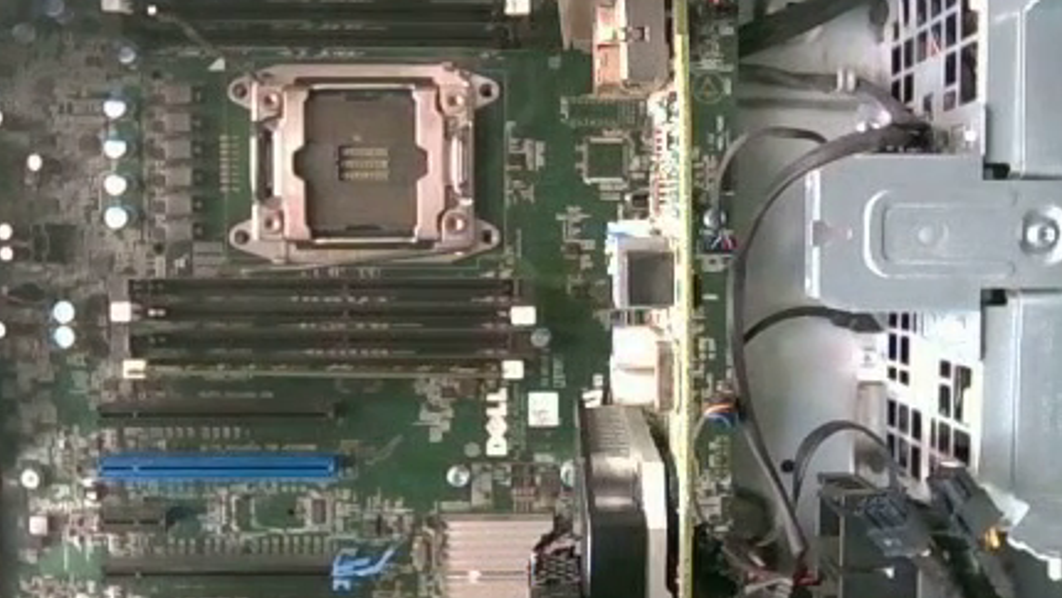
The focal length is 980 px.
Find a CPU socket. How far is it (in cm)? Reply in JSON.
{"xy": [361, 149], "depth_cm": 36.9}
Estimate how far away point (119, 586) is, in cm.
37.4
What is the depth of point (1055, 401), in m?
0.304
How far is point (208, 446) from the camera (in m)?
0.373
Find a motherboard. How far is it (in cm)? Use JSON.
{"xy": [297, 240], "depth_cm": 36.8}
